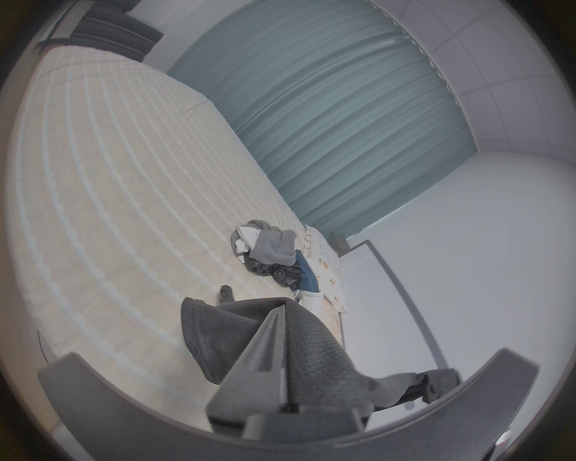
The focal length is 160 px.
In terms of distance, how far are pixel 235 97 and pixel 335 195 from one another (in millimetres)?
1577

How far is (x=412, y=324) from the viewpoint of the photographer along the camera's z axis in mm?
548

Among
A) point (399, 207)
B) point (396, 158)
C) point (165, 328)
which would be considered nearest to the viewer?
point (165, 328)

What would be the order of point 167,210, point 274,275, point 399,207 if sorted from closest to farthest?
point 167,210 → point 274,275 → point 399,207

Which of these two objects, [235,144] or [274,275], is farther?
[235,144]

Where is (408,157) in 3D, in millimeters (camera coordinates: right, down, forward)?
(1313, -784, 1327)

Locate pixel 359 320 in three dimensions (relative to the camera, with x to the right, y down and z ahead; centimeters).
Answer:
(41.4, 52.5, 76.9)

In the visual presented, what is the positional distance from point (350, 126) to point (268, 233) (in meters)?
1.511

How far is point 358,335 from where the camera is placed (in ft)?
2.286

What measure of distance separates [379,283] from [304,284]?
24.90 inches

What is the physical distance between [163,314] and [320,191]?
5.319ft

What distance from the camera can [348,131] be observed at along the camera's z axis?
134.6 centimetres

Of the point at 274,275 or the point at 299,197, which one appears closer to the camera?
the point at 274,275

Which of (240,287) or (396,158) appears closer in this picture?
(240,287)

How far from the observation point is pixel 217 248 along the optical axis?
41.7 centimetres

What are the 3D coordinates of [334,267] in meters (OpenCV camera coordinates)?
(0.354, 0.286, 1.131)

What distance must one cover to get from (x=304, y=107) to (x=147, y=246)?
172.9 centimetres

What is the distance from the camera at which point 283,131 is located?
4.735 feet

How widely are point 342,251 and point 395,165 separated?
3.616ft

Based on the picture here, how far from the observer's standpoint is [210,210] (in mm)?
471

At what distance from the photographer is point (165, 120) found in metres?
0.446

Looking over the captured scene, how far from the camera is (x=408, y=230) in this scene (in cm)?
113.5

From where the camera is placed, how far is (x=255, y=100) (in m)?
1.345
